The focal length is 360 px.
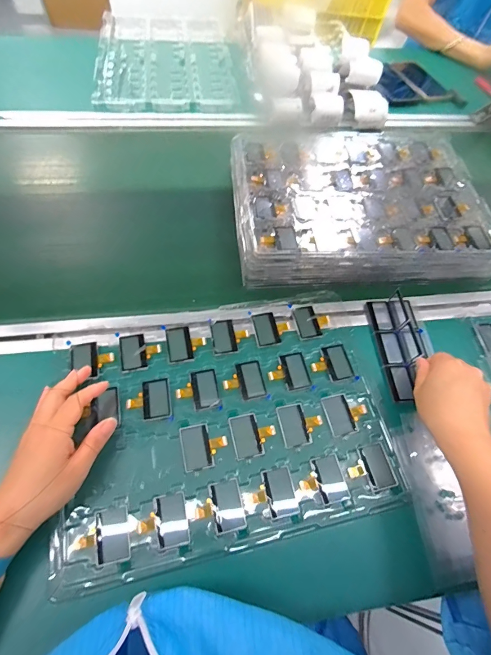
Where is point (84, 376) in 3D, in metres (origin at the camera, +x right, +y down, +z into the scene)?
(-0.177, 0.054, 0.396)

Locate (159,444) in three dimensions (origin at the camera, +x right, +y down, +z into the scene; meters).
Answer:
(-0.093, 0.126, 0.388)

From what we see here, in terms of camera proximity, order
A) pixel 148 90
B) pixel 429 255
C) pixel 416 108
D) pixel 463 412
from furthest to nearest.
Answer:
pixel 416 108
pixel 148 90
pixel 429 255
pixel 463 412

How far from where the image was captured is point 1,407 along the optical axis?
39.3 cm

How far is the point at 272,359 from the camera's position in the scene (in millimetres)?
445

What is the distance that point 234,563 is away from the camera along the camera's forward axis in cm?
34.1

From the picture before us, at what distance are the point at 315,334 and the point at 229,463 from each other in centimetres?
19.3

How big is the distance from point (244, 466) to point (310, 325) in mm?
196

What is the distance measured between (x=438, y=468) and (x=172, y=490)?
11.29 inches

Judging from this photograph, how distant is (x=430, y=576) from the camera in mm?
348

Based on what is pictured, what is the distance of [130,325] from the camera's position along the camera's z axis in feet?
1.489

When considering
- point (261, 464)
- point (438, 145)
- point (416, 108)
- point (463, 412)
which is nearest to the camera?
point (463, 412)

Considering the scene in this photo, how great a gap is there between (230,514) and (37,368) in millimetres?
270

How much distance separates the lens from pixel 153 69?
2.363 ft

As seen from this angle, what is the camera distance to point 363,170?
0.567m

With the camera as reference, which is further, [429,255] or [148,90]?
[148,90]

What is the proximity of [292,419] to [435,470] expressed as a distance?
0.162 meters

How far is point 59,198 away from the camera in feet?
1.830

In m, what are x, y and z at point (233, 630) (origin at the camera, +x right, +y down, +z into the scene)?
(-0.008, 0.211, 0.250)

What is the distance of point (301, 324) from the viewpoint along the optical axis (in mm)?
472

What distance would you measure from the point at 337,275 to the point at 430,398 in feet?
0.667

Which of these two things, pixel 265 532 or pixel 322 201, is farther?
pixel 322 201

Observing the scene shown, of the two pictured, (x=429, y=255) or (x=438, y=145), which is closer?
(x=429, y=255)
